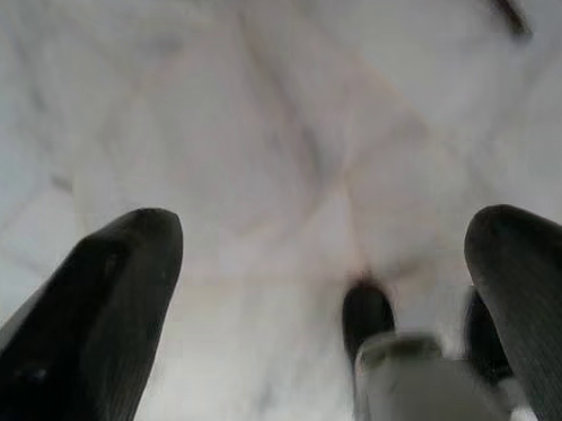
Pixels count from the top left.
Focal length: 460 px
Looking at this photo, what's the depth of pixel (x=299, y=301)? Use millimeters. 645
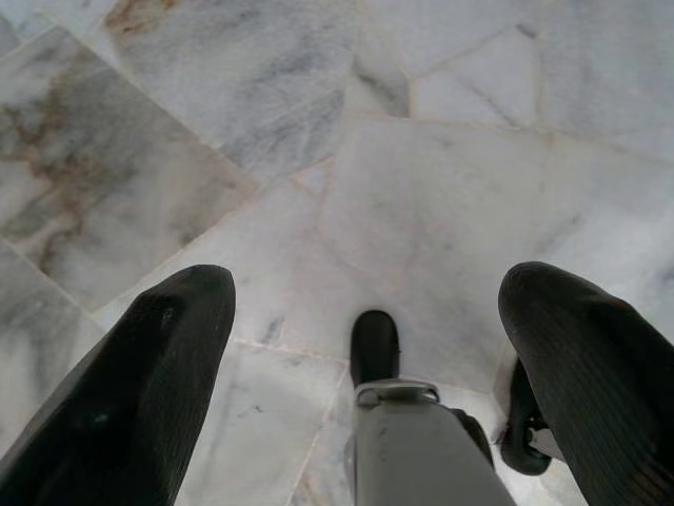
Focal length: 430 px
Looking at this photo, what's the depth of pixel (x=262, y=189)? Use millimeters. 662
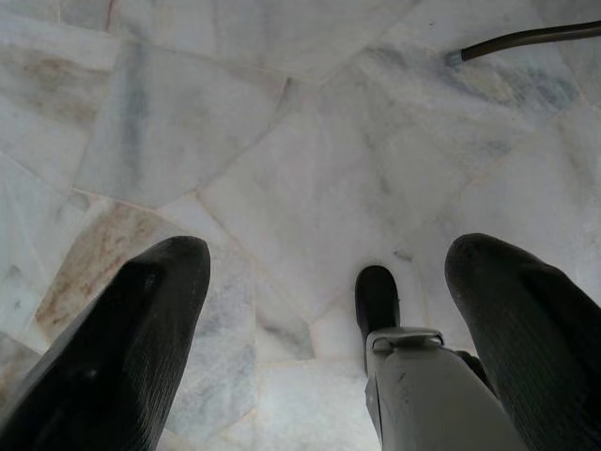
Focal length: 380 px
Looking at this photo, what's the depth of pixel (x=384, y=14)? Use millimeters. 724
